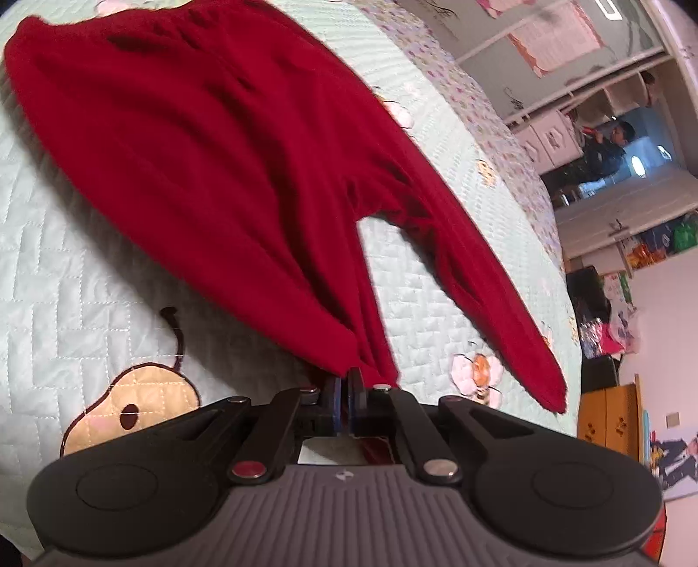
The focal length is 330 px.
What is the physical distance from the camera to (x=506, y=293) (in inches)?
18.84

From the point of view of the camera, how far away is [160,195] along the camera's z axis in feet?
0.445

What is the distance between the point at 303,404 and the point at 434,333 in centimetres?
24.7

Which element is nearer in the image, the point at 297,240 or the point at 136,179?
the point at 136,179

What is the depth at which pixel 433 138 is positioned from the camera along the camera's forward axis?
0.504 metres

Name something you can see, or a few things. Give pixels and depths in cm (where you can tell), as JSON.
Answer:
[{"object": "red trousers", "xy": [210, 144]}, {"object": "blunt cuff", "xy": [548, 388], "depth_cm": 50.9}, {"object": "small bee motif", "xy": [478, 371], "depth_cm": 36.6}]

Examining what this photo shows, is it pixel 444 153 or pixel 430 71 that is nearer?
pixel 444 153

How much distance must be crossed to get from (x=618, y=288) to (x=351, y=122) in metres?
2.222

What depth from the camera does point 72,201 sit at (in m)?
0.135

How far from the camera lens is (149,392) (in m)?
0.144

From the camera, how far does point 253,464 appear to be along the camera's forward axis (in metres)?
0.061

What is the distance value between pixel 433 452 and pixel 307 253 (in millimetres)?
161

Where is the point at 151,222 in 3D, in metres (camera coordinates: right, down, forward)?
(-0.092, -0.035, 0.133)

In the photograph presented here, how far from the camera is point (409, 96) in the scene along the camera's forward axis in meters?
0.512

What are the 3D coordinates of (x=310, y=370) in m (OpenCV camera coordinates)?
(-0.023, 0.051, 0.211)

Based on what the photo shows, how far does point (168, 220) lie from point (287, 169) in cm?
9.9

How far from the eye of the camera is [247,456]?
6.4cm

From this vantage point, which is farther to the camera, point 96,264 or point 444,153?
point 444,153
